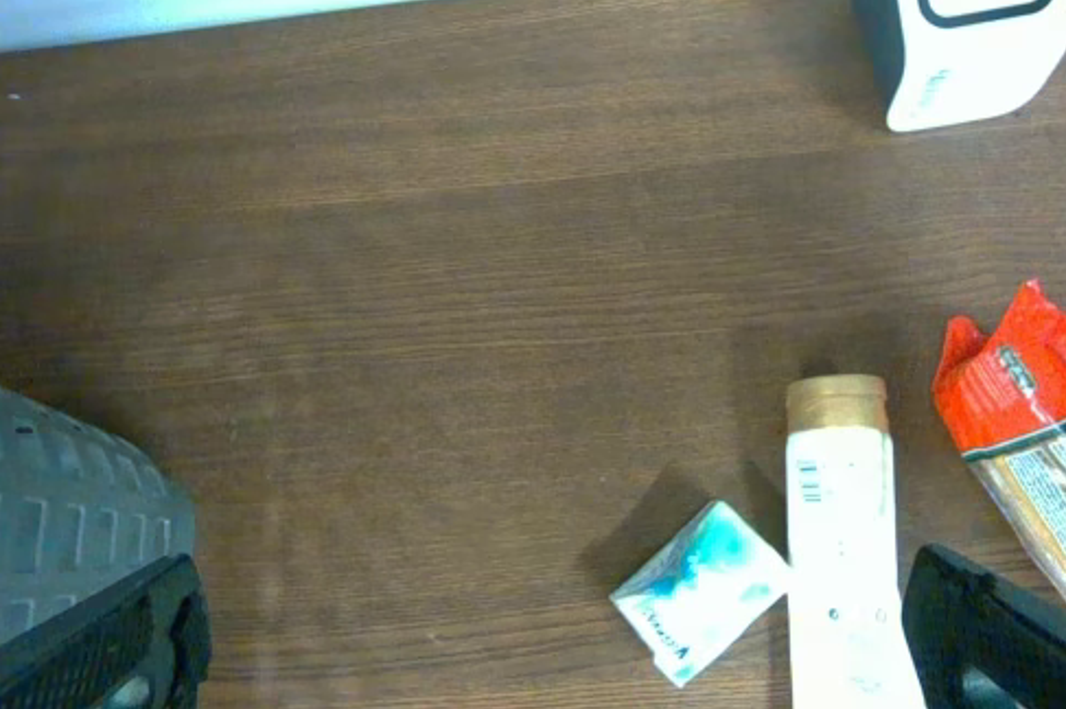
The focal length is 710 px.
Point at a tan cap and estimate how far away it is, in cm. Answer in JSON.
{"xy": [832, 401], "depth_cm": 35.3}
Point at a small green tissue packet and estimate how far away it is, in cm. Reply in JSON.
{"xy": [712, 580], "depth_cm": 33.4}
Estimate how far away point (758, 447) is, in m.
0.384
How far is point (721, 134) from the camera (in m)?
0.440
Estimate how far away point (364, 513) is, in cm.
38.8
